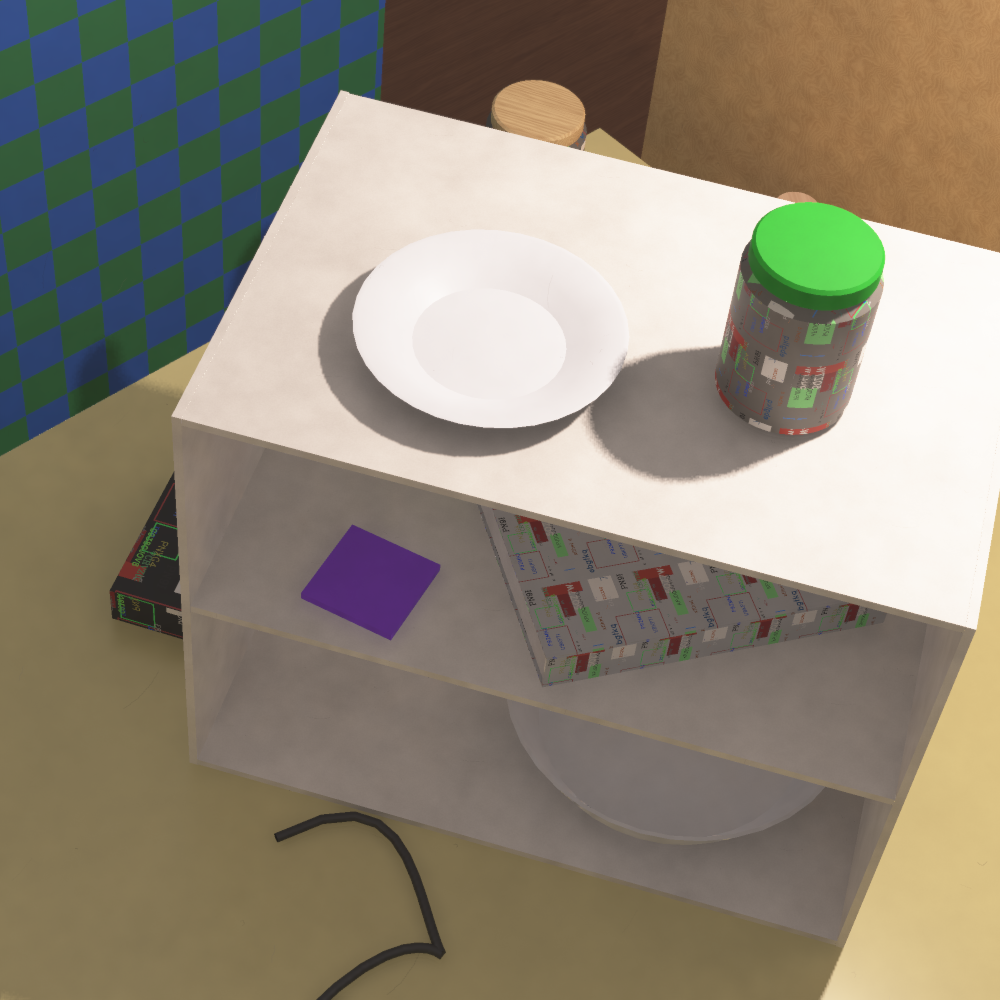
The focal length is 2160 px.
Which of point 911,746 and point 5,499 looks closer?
point 911,746

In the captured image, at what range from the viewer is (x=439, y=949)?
138.9 cm

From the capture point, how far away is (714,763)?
1495 mm

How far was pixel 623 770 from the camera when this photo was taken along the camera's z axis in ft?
4.873

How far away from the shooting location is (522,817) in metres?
1.459

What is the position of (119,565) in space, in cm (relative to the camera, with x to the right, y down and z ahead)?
(-27.8, 4.8, 157.6)

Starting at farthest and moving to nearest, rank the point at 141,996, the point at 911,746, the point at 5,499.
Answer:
the point at 5,499 → the point at 141,996 → the point at 911,746

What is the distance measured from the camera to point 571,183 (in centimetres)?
135.7

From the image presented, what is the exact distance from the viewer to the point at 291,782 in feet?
4.797

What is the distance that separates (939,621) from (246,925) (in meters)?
0.511

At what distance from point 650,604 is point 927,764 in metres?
0.308

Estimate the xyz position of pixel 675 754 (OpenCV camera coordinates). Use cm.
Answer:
(12.2, 17.6, 149.7)

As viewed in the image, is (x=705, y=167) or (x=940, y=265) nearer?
(x=940, y=265)

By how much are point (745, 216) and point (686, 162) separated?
0.659 metres

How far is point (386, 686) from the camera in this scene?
4.984 ft

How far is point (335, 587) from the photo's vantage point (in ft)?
4.420

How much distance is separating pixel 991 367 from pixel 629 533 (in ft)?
0.864

